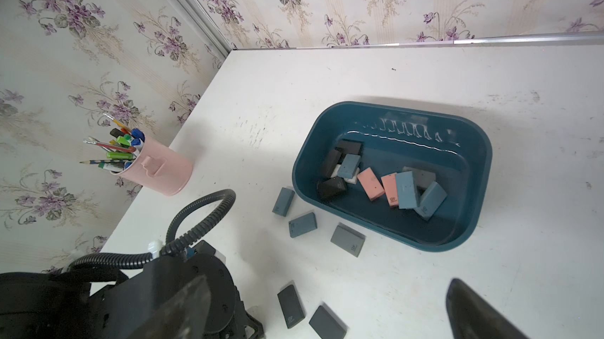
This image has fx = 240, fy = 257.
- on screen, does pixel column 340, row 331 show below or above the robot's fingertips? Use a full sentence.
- In the 2D image, pixel column 340, row 331 is below the robot's fingertips.
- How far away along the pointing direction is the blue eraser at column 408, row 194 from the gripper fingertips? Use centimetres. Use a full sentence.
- Depth-wise, along the approach, the blue eraser at column 408, row 194 lies in front of the fingers by 19.5 centimetres.
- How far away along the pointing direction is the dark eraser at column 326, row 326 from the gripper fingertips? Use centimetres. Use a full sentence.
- Depth-wise, along the approach, the dark eraser at column 326, row 326 lies in front of the fingers by 11.9 centimetres.
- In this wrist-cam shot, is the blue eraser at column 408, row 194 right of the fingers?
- Yes
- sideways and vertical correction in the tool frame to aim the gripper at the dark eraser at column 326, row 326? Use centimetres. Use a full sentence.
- The alignment correction needed for the dark eraser at column 326, row 326 in the gripper's own frame is 0.3 centimetres right and 23.0 centimetres down.
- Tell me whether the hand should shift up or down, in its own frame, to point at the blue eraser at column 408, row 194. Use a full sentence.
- To aim directly at the blue eraser at column 408, row 194, the end effector must shift, in its own frame, down.
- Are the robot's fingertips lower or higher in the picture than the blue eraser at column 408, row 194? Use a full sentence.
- In the picture, the robot's fingertips appear lower than the blue eraser at column 408, row 194.
